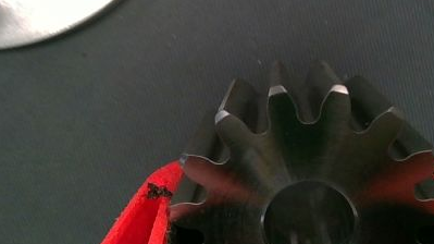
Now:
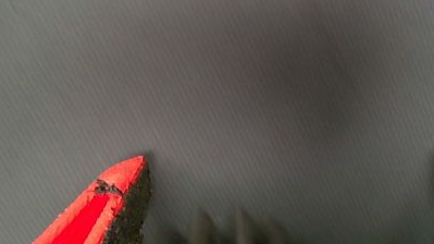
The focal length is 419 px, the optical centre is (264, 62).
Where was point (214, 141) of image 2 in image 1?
[330, 41]
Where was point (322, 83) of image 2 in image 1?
[412, 13]
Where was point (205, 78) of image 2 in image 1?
out of view
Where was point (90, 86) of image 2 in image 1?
out of view
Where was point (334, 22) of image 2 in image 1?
out of view
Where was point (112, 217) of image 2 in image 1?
on the gripper
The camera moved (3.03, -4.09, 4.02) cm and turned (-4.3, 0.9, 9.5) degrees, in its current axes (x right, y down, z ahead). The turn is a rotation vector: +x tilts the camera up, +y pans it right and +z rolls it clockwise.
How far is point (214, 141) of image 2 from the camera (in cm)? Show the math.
In image 1: (330, 41)
Lens distortion: small
Corrected for the turn = (330, 41) rotated by (4.3, -0.9, -9.5) degrees = (317, -1)
Parallax in y = -1 − 141 = -142 px
Pixels from centre = -1 − 62 = -63 px
Depth = (focal length × move down − pixels from centre × move ahead) ÷ parallax = (419 × (-4.09) − (-63) × 4.02) ÷ (-142) = (-1713.71 − (-253.26)) ÷ (-142) = -1460.45 ÷ (-142) = 10.3 cm
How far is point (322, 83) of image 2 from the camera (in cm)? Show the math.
In image 1: (412, 13)
Lens distortion: small
Corrected for the turn = (412, 13) rotated by (4.3, -0.9, -9.5) degrees = (394, -42)
Parallax in y = -42 − 83 = -125 px
Pixels from centre = -42 − 62 = -104 px
Depth = (focal length × move down − pixels from centre × move ahead) ÷ parallax = (419 × (-4.09) − (-104) × 4.02) ÷ (-125) = (-1713.71 − (-418.08)) ÷ (-125) = -1295.63 ÷ (-125) = 10.4 cm
